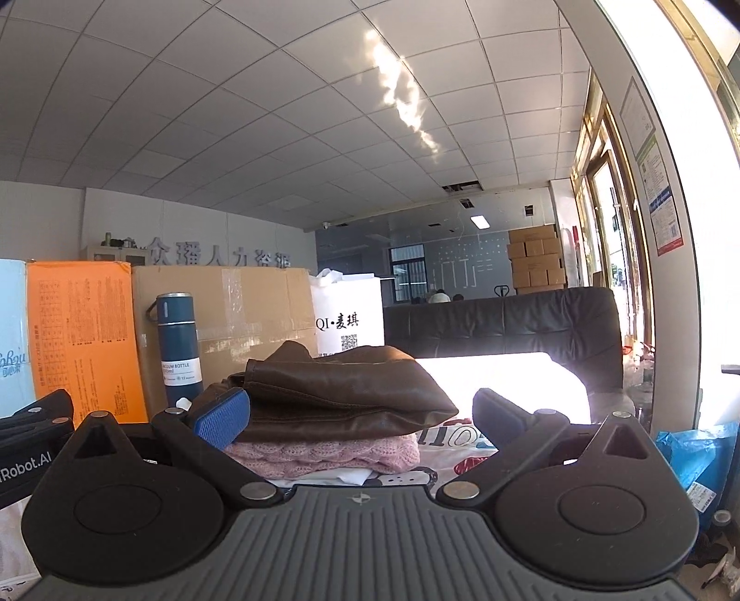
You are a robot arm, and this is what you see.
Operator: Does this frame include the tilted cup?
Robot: No.
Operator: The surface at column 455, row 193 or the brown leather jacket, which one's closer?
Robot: The brown leather jacket.
